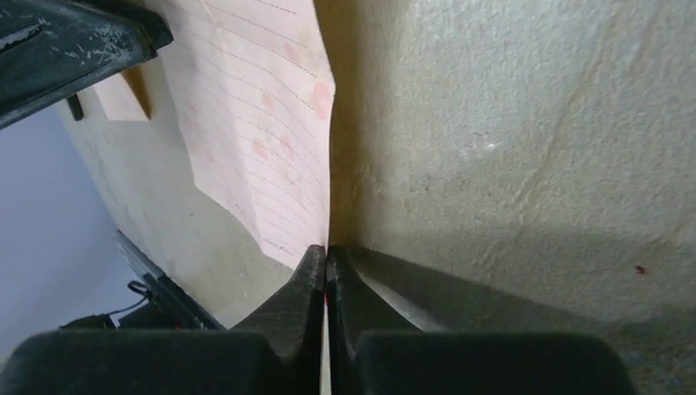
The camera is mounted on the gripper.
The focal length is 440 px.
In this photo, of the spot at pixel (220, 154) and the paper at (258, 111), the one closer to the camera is the paper at (258, 111).
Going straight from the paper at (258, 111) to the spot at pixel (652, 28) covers 12 cm.
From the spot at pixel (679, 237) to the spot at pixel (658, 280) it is 1 cm.
